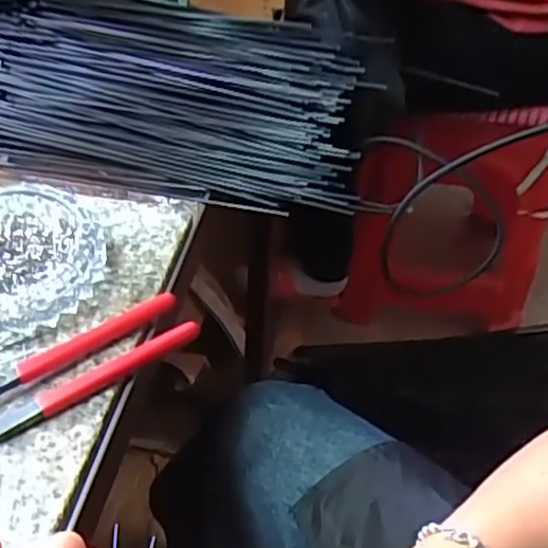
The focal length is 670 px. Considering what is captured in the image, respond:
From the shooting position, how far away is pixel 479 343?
1.517 m

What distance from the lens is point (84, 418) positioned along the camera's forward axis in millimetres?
364

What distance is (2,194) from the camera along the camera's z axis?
1.515 ft

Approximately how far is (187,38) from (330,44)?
0.435 ft

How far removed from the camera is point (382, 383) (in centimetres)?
134.5

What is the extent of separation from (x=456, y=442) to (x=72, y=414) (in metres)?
1.008

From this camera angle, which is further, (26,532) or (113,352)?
(113,352)

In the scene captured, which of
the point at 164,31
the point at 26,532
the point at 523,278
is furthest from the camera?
the point at 523,278

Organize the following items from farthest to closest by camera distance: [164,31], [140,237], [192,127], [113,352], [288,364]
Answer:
[288,364]
[164,31]
[192,127]
[140,237]
[113,352]

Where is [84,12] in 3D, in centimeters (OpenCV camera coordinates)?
(-18.5, -24.8, 67.1)

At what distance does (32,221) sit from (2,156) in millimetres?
120

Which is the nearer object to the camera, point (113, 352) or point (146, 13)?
point (113, 352)

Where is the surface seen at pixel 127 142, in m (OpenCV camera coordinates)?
(-0.121, -0.106, 0.561)

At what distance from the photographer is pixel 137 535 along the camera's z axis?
99.1 centimetres

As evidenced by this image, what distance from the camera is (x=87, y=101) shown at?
60.1 cm

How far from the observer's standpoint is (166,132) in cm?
56.8

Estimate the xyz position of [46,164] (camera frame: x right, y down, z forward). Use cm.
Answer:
(-18.7, -8.8, 54.8)

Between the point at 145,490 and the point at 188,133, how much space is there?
0.703 m

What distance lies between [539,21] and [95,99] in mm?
776

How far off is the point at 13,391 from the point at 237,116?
0.306 metres

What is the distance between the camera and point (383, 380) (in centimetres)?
135.8

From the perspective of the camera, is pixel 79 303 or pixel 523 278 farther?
pixel 523 278

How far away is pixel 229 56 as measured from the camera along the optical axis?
25.11 inches
